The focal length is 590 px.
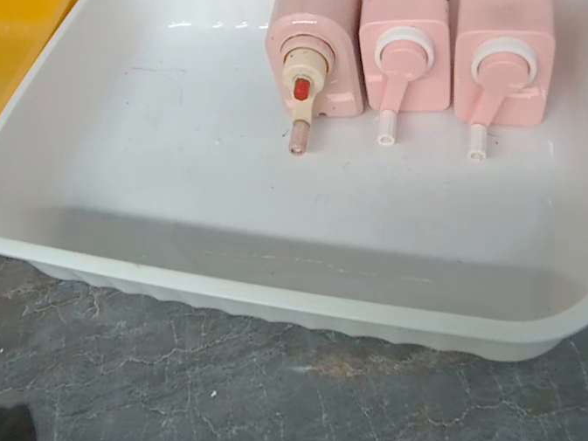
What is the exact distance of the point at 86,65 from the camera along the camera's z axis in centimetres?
41.8

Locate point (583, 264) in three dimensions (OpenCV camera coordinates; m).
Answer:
(0.132, 0.017, 0.270)

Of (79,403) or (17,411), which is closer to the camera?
(17,411)

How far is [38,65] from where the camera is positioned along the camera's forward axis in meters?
0.384

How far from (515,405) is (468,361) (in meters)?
0.028

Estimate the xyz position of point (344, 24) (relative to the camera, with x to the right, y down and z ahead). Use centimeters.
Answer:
(3.0, -11.0, 33.6)

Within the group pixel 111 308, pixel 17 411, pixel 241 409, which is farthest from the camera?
pixel 111 308

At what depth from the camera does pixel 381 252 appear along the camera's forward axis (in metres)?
0.349

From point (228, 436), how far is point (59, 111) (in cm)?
22.7

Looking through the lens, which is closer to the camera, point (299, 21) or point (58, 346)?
point (299, 21)

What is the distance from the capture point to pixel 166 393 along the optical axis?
0.340 metres

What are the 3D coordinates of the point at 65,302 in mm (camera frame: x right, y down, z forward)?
(-139, 43, 381)

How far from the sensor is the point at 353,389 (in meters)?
0.319

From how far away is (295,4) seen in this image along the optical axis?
33.4 cm

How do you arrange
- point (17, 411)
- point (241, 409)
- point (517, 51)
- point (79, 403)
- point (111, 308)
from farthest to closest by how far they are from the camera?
point (111, 308)
point (79, 403)
point (241, 409)
point (517, 51)
point (17, 411)

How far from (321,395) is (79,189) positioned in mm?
212

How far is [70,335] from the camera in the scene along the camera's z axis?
1.213ft

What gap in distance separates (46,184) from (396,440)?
0.860ft

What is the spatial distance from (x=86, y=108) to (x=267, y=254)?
17.6 centimetres

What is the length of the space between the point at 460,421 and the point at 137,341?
18.1 cm

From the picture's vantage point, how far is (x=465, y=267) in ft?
1.094

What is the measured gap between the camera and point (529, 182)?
347 millimetres

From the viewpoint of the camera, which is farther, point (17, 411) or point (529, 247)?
point (529, 247)
